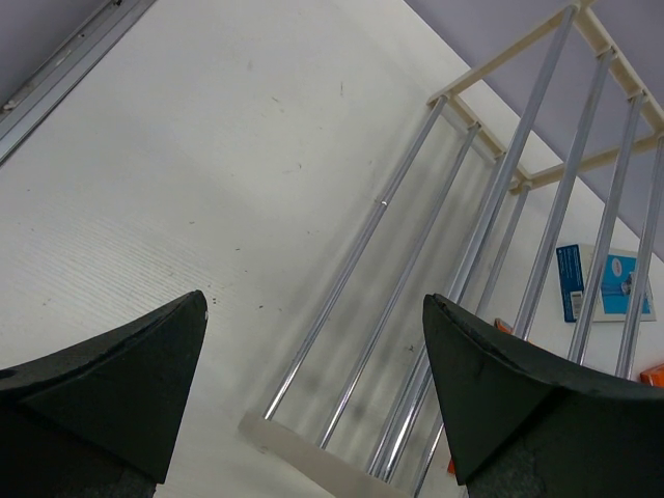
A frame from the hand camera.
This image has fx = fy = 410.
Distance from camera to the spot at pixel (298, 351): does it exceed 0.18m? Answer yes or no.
yes
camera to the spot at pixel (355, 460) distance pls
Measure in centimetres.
Depth: 39.2cm.
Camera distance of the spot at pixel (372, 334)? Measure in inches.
16.7in, roughly.
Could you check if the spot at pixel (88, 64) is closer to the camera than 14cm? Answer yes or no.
no
